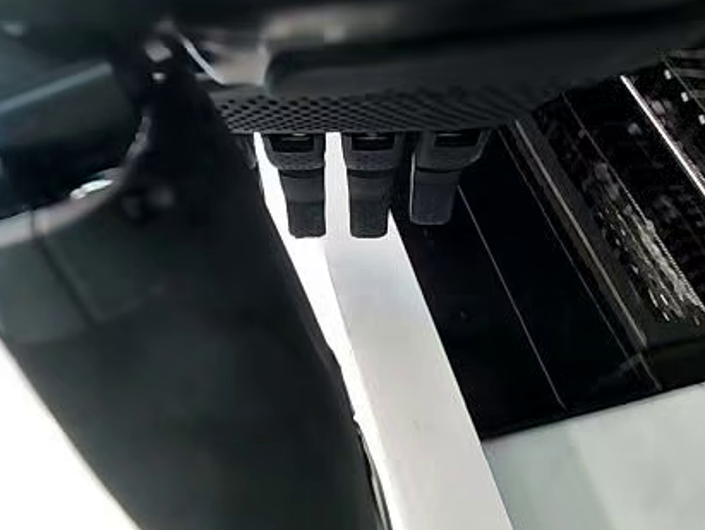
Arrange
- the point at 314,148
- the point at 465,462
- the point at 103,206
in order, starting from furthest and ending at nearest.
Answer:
the point at 465,462, the point at 314,148, the point at 103,206

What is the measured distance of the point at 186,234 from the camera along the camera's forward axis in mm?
49

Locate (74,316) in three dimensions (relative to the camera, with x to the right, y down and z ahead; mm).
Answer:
(-26, 5, 48)

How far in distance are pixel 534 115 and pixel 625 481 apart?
22.7 centimetres

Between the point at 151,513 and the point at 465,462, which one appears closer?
the point at 151,513

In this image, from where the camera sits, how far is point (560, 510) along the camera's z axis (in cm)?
21.0

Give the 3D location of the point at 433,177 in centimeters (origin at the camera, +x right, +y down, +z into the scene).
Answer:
(2.3, -2.5, 14.9)

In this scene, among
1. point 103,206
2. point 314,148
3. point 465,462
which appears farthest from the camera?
point 465,462

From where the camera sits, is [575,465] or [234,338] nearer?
[234,338]

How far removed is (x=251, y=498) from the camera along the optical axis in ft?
0.206

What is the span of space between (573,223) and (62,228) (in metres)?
0.286

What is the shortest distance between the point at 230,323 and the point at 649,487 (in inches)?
9.07

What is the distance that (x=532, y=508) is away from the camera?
0.209m

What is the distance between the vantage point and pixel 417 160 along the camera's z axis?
0.150m

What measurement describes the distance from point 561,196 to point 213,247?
28.2cm

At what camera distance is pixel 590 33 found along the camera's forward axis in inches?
2.05

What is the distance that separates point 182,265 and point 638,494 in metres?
0.234

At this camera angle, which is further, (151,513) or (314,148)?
(314,148)

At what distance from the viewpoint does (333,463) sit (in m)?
0.067

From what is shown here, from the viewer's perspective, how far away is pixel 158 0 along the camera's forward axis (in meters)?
0.045

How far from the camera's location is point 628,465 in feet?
0.728

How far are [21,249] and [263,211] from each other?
2.5 centimetres

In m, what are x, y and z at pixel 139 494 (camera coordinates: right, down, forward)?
(-0.025, 0.027, 0.060)
